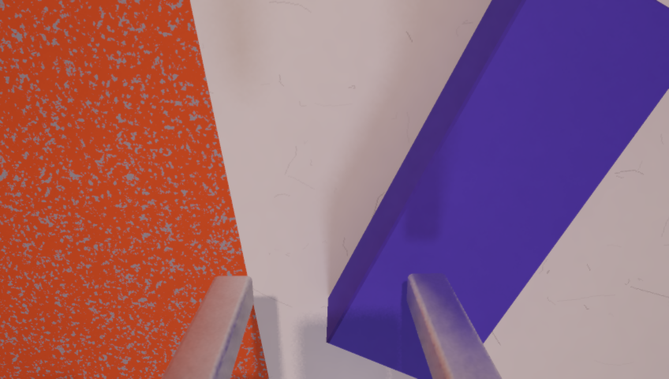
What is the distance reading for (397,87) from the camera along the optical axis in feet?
0.468

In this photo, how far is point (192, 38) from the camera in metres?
0.138

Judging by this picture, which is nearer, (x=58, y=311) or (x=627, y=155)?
(x=627, y=155)

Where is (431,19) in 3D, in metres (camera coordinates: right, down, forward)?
(0.034, -0.059, 0.135)

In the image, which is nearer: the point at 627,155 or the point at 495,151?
the point at 495,151

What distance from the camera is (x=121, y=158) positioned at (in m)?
0.152

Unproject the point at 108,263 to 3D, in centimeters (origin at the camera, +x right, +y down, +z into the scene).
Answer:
(-9.7, 3.2, 16.6)

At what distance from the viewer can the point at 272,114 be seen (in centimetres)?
14.6

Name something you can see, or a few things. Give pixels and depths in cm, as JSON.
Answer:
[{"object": "block", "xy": [502, 165], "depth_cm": 12.1}]

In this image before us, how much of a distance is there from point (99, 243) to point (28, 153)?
4.4cm

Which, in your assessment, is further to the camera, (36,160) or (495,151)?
(36,160)

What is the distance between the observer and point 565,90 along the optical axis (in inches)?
4.48

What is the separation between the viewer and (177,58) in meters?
0.140

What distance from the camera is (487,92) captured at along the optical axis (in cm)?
11.4

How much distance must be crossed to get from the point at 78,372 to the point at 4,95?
128 millimetres

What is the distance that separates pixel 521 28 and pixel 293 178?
0.300 feet

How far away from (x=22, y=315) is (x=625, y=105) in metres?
0.247

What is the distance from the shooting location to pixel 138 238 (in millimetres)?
163
